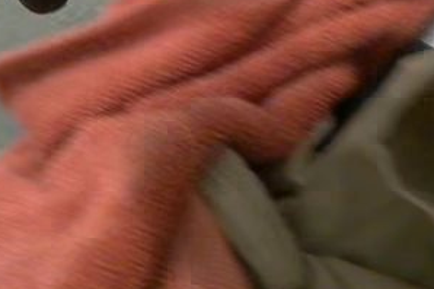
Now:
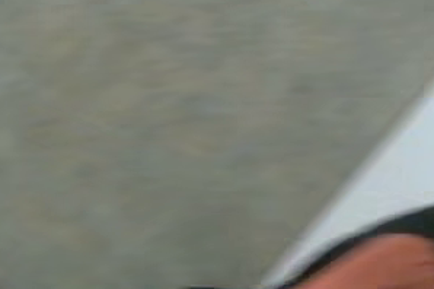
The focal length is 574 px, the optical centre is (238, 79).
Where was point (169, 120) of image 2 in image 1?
out of view
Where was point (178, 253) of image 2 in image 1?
[4, 123]
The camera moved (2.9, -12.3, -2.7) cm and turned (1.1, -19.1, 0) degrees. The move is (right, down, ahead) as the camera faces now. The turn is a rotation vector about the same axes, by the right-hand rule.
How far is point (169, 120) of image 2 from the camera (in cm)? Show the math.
Match in image 1: out of view, so can't triangulate
Depth by eye: about 55.1 cm
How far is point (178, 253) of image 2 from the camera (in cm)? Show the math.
Match in image 1: (4, 123)
Lens distortion: small
Corrected for the turn = (4, 123) rotated by (-1.1, 19.1, 0) degrees = (207, 131)
Disparity in y = 131 - 253 = -122 px
Pixels from centre = 131 - 79 = 52 px
Depth = (focal length * move down - pixels from centre * move ahead) / disparity = (574 * (-12.3) - 52 * (-2.7)) / (-122) = (-7060.2 - (-140.4)) / (-122) = -6919.8 / (-122) = 56.7 cm
